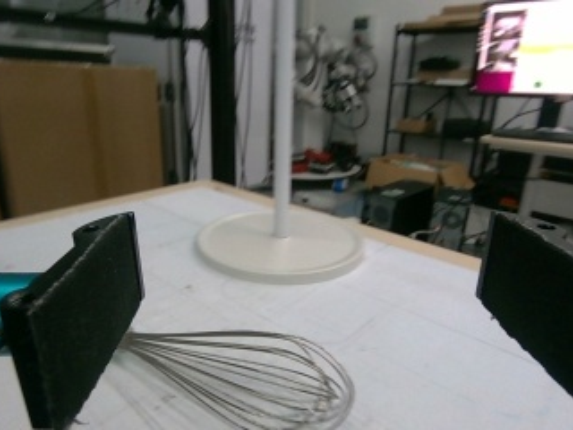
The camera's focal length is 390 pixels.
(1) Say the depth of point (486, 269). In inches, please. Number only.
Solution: 3.8
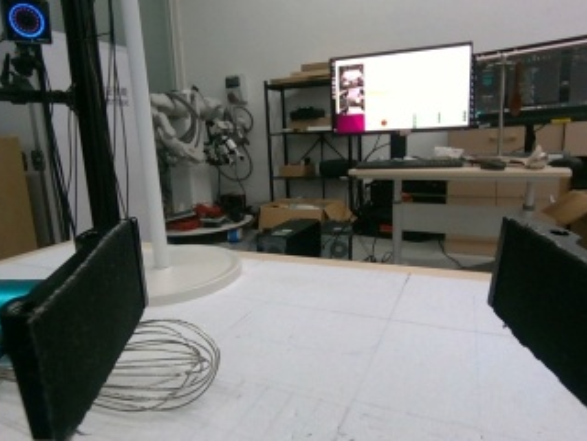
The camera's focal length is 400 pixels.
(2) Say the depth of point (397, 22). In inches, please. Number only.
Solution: 122.6
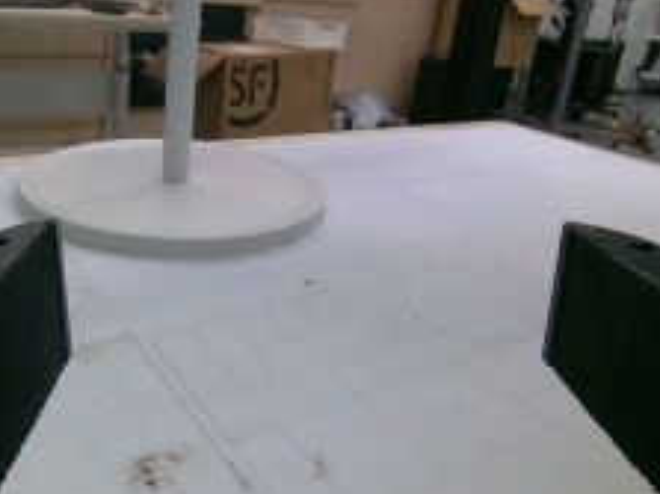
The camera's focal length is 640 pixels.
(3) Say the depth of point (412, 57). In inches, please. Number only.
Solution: 132.9
